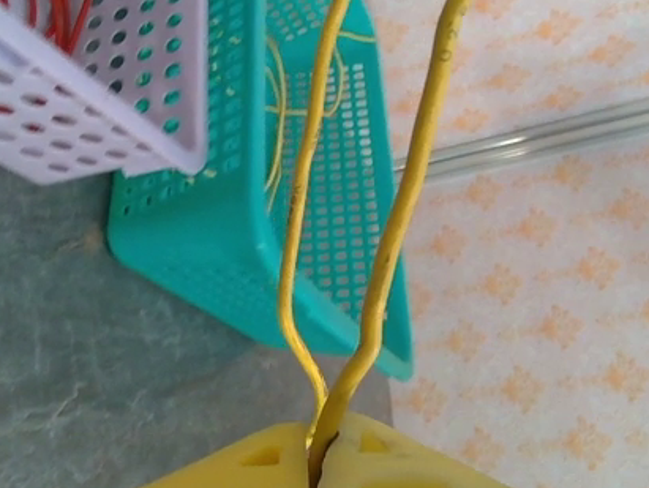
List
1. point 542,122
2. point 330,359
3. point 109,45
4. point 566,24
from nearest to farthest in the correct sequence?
point 109,45
point 330,359
point 566,24
point 542,122

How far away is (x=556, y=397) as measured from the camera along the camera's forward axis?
0.780 metres

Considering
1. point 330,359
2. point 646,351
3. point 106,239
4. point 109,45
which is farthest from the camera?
point 646,351

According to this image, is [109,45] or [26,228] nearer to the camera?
[26,228]

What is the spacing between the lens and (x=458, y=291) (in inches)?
34.36

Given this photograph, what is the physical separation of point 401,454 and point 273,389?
41.0 cm

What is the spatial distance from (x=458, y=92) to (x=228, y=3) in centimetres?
55.3

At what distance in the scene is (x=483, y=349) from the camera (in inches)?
32.74

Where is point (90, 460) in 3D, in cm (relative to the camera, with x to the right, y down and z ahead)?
(-10.5, 9.7, 28.1)

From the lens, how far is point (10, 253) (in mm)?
258

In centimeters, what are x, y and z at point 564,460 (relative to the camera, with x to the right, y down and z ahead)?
(28.7, 25.8, 75.1)

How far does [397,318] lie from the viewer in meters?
0.467

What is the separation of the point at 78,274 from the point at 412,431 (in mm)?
624

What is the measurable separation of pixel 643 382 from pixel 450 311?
24.8 cm

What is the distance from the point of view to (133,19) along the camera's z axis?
0.972 ft

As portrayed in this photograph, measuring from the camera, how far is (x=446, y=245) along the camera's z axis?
2.962 ft

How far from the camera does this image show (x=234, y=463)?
77 millimetres

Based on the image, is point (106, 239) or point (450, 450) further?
point (450, 450)

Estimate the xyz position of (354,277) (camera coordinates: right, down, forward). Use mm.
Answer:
(23, 25, 486)

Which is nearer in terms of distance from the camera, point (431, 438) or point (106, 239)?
point (106, 239)

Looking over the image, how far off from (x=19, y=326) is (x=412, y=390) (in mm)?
660

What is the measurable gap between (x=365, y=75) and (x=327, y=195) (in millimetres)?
129

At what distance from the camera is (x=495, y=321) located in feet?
2.756
